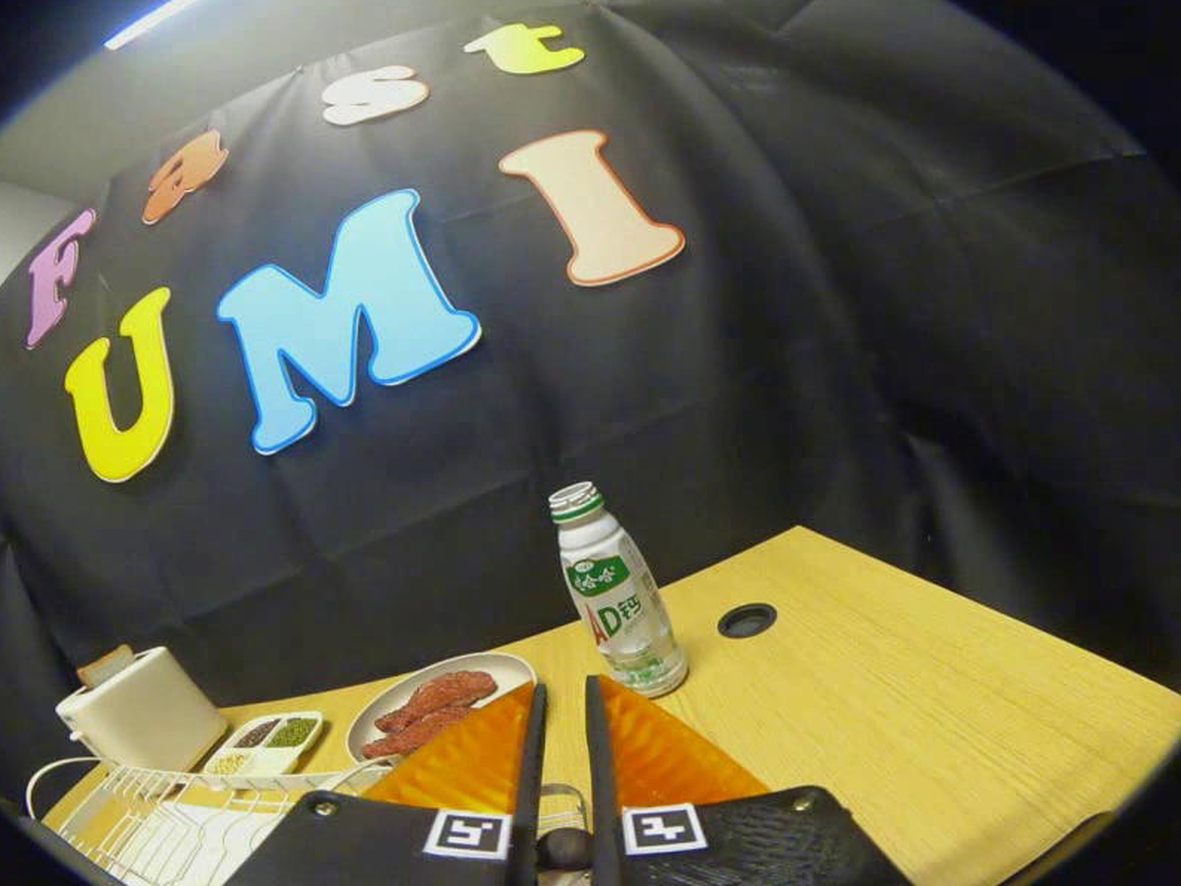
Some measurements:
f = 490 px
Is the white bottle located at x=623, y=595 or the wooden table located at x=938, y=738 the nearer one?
The wooden table
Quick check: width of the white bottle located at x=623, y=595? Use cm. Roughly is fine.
Approximately 6 cm
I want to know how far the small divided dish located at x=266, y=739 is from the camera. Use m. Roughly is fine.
Approximately 0.42 m
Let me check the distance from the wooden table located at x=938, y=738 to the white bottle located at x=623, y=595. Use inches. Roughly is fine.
Approximately 9 in
